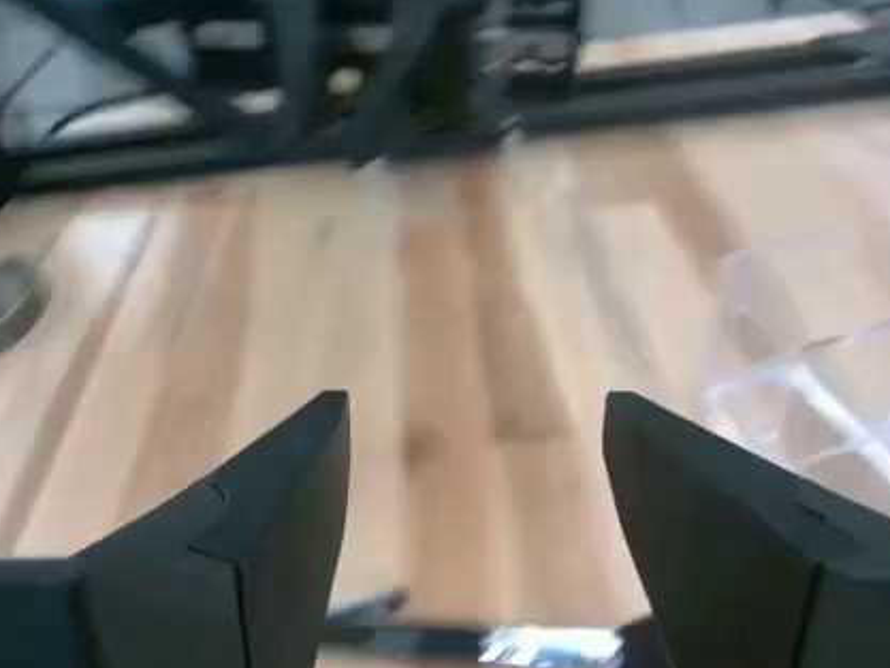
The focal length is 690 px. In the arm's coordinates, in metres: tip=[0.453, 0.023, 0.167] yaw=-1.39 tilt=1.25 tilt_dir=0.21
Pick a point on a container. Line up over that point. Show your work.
Container: pixel (880, 410)
Spot straight below the gripper: below the image
Gap right in the image: about 0.188 m
Gap up in the image: about 0.136 m
Image right, in the arm's axes = (cos(yaw), sin(yaw)) = (cos(-1.39), sin(-1.39)) = (0.180, -0.984)
Image up, in the arm's axes = (-sin(yaw), cos(yaw)) = (0.984, 0.180)
Move = gap right * image right + gap up * image up = 0.188 * (0.180, -0.984) + 0.136 * (0.984, 0.180) = (0.168, -0.161) m
New position = tip + move = (0.453, 0.023) + (0.168, -0.161) = (0.621, -0.138) m
Length of the move = sqrt(0.168^2 + (-0.161)^2) = 0.233 m
Lined up to begin with (within 0.02 m)? 0.233 >= 0.02, so no
